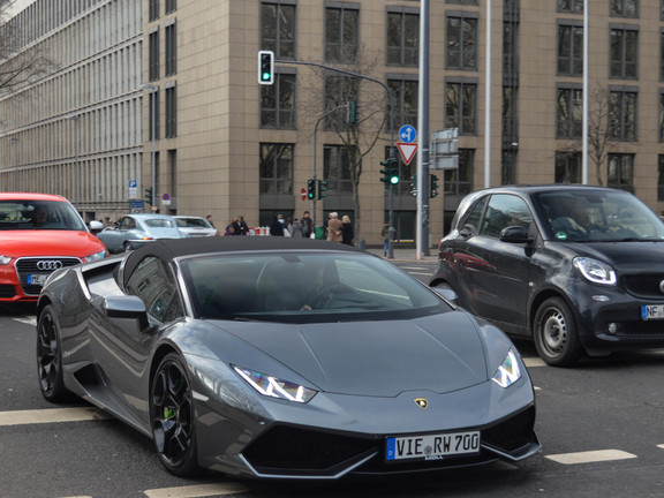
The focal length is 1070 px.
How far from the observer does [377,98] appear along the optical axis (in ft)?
177

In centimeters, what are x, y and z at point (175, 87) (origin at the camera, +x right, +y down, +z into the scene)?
(-905, -939, 6200)

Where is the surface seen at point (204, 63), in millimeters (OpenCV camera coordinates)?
(-6817, -9902, 57274)

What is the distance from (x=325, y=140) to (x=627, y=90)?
17.7m

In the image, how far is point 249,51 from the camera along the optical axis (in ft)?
178

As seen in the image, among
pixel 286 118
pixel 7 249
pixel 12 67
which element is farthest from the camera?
pixel 286 118

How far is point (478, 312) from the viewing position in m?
10.6

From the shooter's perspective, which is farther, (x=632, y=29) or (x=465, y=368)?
(x=632, y=29)

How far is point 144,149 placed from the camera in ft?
222

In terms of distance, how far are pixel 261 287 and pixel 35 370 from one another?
3.93 m

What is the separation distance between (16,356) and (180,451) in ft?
17.0

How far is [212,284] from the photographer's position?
5708mm

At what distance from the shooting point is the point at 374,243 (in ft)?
184

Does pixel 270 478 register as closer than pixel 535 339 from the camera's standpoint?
Yes

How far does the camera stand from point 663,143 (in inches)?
2396

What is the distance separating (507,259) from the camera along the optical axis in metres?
10.1

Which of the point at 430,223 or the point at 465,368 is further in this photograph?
the point at 430,223

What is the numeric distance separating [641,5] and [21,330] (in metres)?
54.2

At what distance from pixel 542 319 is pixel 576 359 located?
55cm

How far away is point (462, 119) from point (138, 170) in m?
22.9

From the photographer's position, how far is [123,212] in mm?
72914

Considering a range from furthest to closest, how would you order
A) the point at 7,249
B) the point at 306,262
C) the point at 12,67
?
the point at 12,67
the point at 7,249
the point at 306,262

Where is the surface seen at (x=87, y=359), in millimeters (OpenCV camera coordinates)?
(-1526, 686, 6660)
